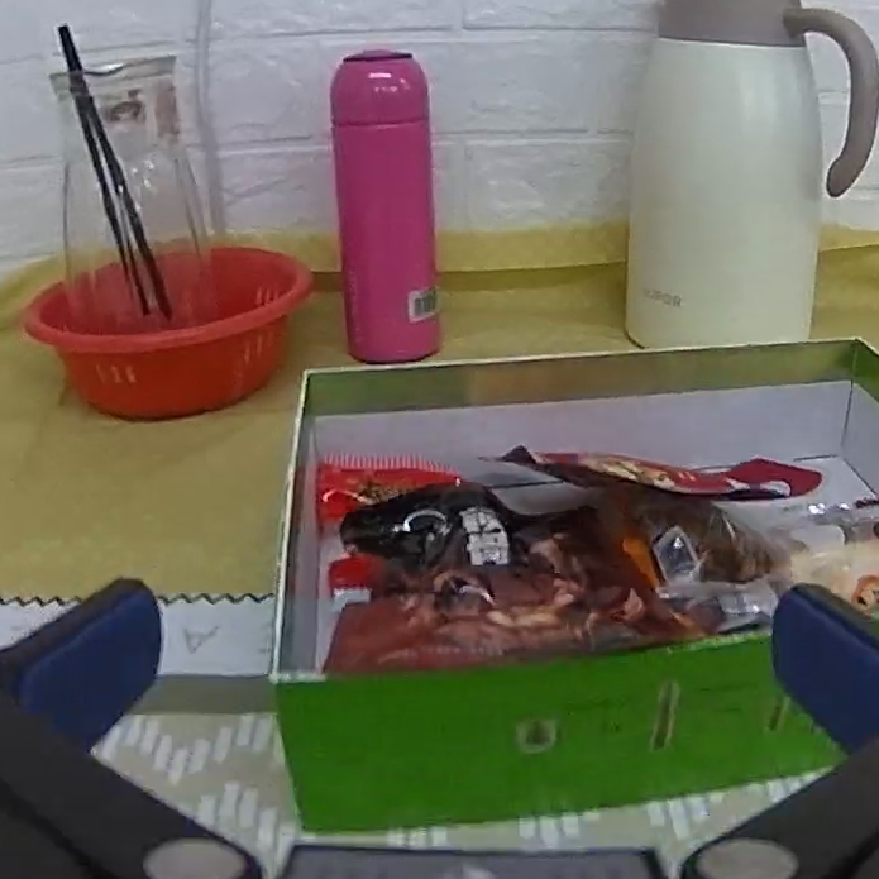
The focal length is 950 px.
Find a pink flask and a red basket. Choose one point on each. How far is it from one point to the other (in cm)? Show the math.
Pink flask: pixel (380, 89), depth ≈ 54.9 cm
Red basket: pixel (190, 368), depth ≈ 51.2 cm
Gap in the image plane ≈ 19.6 cm
Depth gap = 54.9 − 51.2 = 3.7 cm
Total distance = √(gap in the image plane² + depth gap²) = √(19.6² + 3.7²) = 19.9 cm
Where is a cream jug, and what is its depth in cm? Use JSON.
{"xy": [724, 162], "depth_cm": 55.1}
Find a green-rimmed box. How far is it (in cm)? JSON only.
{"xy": [512, 739], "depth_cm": 25.1}
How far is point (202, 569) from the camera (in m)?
0.39
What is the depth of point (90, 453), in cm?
49.0
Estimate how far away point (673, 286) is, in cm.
59.3
